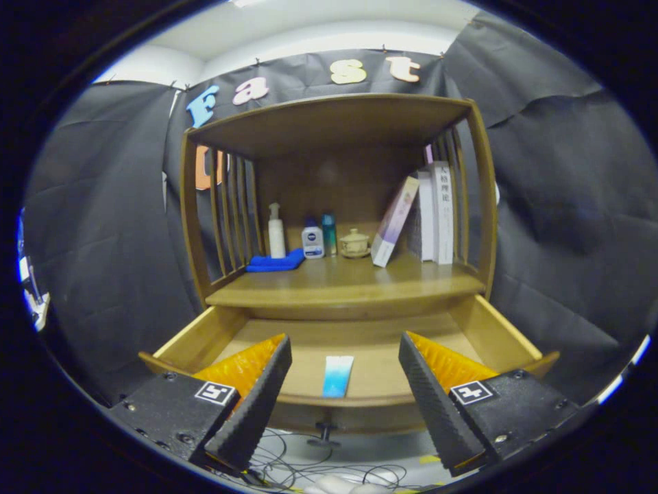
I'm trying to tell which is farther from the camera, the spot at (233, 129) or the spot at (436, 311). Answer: spot at (436, 311)
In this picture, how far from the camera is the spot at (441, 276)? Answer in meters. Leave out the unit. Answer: 0.388
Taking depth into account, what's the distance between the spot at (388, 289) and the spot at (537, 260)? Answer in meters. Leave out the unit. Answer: 0.728
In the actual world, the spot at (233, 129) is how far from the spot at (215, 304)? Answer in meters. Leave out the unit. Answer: 0.401
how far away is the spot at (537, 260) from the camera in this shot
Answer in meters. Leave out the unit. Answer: 0.560
